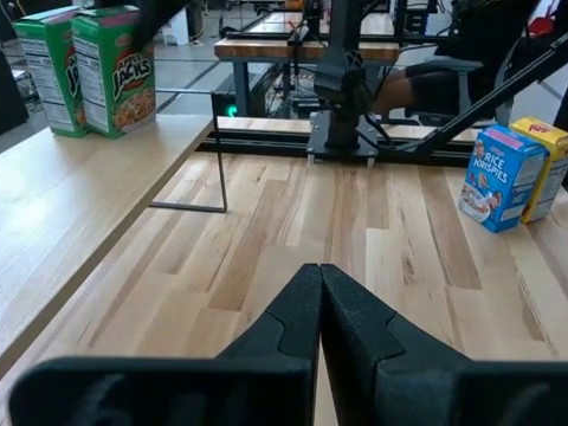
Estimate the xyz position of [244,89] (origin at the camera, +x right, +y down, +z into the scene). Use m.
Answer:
(-0.194, -0.606, 1.887)

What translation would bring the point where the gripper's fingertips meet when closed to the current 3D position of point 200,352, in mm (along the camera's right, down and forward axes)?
(-93, 116, 266)

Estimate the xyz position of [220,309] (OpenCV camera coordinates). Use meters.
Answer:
(-0.069, 0.106, 0.420)

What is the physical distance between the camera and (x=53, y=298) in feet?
0.782

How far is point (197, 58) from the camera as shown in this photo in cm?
478.5

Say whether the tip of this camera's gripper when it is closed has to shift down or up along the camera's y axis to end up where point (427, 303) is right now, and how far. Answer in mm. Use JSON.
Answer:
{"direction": "down", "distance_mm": 80}

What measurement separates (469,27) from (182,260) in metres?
1.656

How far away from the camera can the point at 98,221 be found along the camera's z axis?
0.306m

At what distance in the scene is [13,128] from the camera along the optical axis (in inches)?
122.68

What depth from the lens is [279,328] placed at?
0.067 metres

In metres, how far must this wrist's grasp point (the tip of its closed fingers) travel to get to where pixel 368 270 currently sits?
0.372

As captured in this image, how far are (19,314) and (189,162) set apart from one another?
514 mm

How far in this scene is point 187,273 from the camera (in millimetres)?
468

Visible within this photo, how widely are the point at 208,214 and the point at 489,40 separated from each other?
1574mm

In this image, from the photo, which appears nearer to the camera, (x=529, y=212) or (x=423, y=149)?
(x=529, y=212)

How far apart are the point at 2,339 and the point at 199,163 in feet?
1.725

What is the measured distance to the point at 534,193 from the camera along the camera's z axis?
50.7 centimetres

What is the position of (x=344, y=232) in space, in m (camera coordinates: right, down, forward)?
(0.084, 0.027, 0.531)

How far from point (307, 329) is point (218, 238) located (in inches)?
18.45

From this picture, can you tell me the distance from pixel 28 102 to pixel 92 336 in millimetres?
3901

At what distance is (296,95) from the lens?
2969mm

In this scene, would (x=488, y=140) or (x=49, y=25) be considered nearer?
(x=49, y=25)

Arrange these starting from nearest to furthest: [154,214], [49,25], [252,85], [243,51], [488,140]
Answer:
[49,25] < [488,140] < [154,214] < [243,51] < [252,85]

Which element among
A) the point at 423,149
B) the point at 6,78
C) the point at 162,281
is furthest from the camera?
the point at 6,78

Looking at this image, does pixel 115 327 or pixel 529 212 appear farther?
pixel 529 212

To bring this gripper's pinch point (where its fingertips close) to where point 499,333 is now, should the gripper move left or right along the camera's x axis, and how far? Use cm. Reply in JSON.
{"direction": "right", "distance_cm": 20.9}

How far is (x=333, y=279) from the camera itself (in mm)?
93
